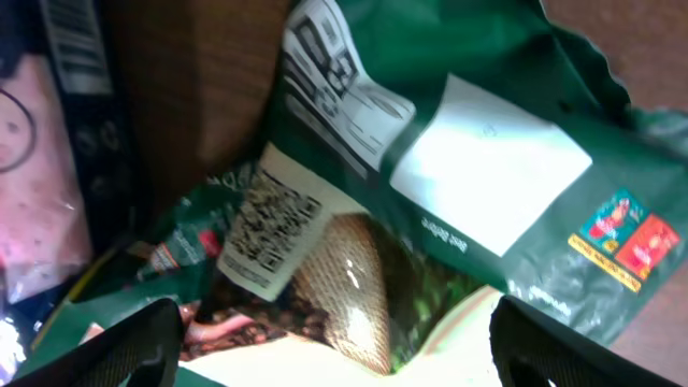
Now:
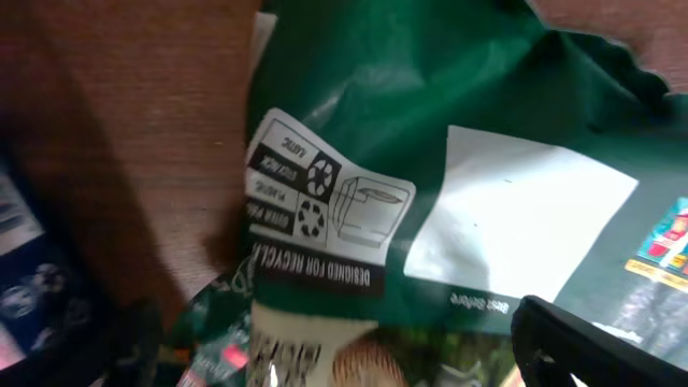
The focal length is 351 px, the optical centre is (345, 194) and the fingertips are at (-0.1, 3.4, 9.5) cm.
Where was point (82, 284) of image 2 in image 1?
[131, 155]
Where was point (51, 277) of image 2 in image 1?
[111, 136]
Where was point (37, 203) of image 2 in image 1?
[114, 67]
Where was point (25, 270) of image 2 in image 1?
[96, 117]
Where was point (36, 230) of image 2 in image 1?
[108, 88]
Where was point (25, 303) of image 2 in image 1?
[91, 145]
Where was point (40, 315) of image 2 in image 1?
[98, 163]
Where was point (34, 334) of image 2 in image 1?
[92, 177]
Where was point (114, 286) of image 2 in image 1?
[152, 172]
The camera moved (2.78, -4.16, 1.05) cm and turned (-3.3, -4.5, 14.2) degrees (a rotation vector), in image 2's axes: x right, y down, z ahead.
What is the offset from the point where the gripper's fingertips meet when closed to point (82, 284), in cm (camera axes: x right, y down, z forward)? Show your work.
In image 1: (131, 155)
Lens distortion: small
Corrected for the turn = (131, 155) rotated by (3.3, 4.5, -14.2) degrees = (161, 185)
Parallax in y = 185 - 284 = -99 px
Pixels from centre = 185 - 194 = -9 px
Depth = (focal length × move down - pixels from centre × move ahead) / parallax = (351 × (-4.16) - (-9) × 1.05) / (-99) = (-1460.16 - (-9.45)) / (-99) = -1450.71 / (-99) = 14.7 cm
Right of the camera ≈ -11.2 cm
Down from the camera ≈ 3.8 cm
From the fingertips = (right, down, depth) - fingertips = (-11.2, 3.8, 14.7) - (-0.1, 3.4, 9.5) = (-11.1, 0.4, 5.2) cm
Is that point where the fingertips would close? no
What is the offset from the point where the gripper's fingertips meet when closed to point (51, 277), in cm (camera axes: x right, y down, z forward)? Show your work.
In image 1: (111, 136)
Lens distortion: small
Corrected for the turn = (111, 136) rotated by (3.3, 4.5, -14.2) degrees = (138, 172)
Parallax in y = 172 - 277 = -105 px
Pixels from centre = 172 - 194 = -22 px
Depth = (focal length × move down - pixels from centre × move ahead) / parallax = (351 × (-4.16) - (-22) × 1.05) / (-105) = (-1460.16 - (-23.1)) / (-105) = -1437.06 / (-105) = 13.7 cm
Right of the camera ≈ -11.7 cm
Down from the camera ≈ 3.3 cm
From the fingertips = (right, down, depth) - fingertips = (-11.7, 3.3, 13.7) - (-0.1, 3.4, 9.5) = (-11.6, -0.1, 4.2) cm
Is that point where the fingertips would close? no
